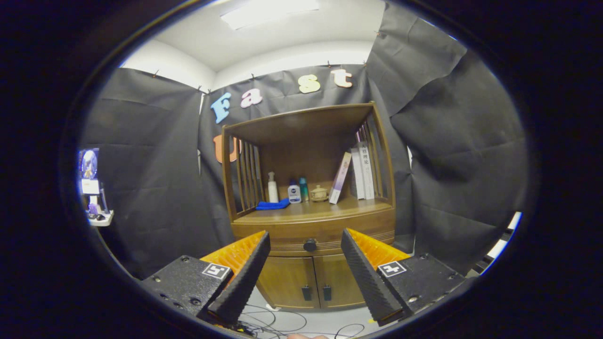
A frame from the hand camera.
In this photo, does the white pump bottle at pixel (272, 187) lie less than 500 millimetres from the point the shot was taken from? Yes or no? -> no
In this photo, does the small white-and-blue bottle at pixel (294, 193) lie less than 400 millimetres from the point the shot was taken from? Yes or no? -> no
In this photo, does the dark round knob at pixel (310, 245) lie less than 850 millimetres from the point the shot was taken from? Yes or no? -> yes
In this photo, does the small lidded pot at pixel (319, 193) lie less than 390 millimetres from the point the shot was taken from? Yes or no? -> no
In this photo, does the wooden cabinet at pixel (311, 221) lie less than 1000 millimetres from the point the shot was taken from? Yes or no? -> yes
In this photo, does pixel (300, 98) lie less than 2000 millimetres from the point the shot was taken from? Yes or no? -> yes
